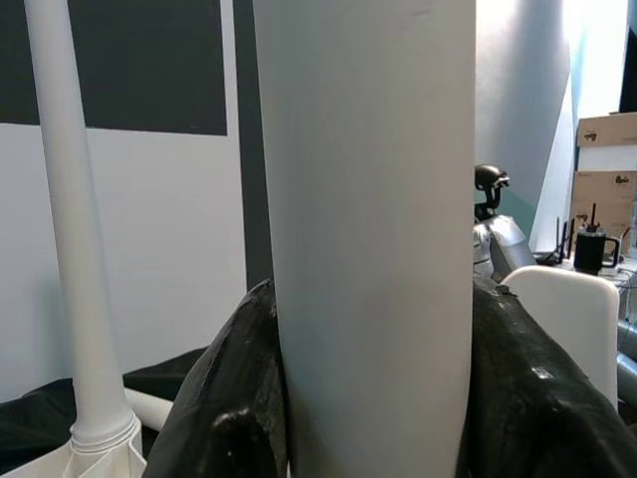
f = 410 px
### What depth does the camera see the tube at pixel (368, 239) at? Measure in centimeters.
5.6 cm

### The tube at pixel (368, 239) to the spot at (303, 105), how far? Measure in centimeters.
2.1 cm

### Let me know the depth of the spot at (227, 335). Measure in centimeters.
6.5 cm

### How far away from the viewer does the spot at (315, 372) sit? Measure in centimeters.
6.2 cm

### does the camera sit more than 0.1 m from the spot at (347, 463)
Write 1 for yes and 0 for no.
0

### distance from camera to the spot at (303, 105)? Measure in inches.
2.3 in

